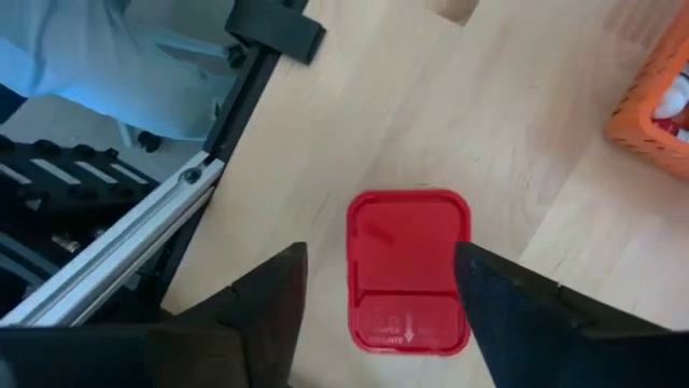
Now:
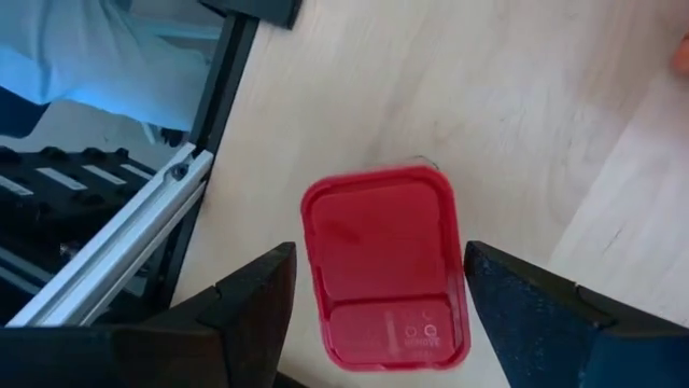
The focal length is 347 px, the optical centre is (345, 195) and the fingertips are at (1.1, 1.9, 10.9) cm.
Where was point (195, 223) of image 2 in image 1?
[197, 225]
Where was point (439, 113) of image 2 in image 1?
[426, 150]
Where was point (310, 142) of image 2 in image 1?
[315, 162]
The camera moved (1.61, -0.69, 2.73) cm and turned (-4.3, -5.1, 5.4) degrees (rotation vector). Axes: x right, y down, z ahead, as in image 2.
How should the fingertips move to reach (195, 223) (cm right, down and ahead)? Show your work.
Same point in image 1: (197, 225)
Lens distortion: small
Corrected for the turn = (197, 225) rotated by (4.3, 5.1, -5.4) degrees = (235, 210)
Shift in x = 235 − 195 = 40 px
Pixels from centre = 235 − 345 = -110 px
Depth = (focal length × move right − pixels from centre × move ahead) ÷ shift = (347 × 1.61 − (-110) × 2.73) ÷ 40 = (558.67 − (-300.3)) ÷ 40 = 858.97 ÷ 40 = 21.5 cm
Right of the camera = (x − centre x) × depth ÷ focal length = (195 − 345) × 21.5 ÷ 347 = -9.3 cm
Down from the camera = (y − centre y) × depth ÷ focal length = (223 − 195) × 21.5 ÷ 347 = 1.7 cm
Offset = (right, down, depth) − fingertips = (-9.3, 1.7, 21.5) − (1.1, 1.9, 10.9) = (-10.4, -0.2, 10.6) cm
Would closing now pinch that exact spot? no
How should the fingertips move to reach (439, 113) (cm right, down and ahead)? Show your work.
Same point in image 1: (426, 150)
Lens distortion: small
Corrected for the turn = (426, 150) rotated by (4.3, 5.1, -5.4) degrees = (455, 113)
Shift in x = 455 − 439 = 16 px
Pixels from centre = 455 − 345 = 110 px
Depth = (focal length × move right − pixels from centre × move ahead) ÷ shift = (347 × 1.61 − 110 × 2.73) ÷ 16 = (558.67 − 300.3) ÷ 16 = 258.37 ÷ 16 = 16.1 cm
Right of the camera = (x − centre x) × depth ÷ focal length = (439 − 345) × 16.1 ÷ 347 = 4.4 cm
Down from the camera = (y − centre y) × depth ÷ focal length = (113 − 195) × 16.1 ÷ 347 = -3.8 cm
Offset = (right, down, depth) − fingertips = (4.4, -3.8, 16.1) − (1.1, 1.9, 10.9) = (3.3, -5.7, 5.2) cm
Would closing now pinch that exact spot? no
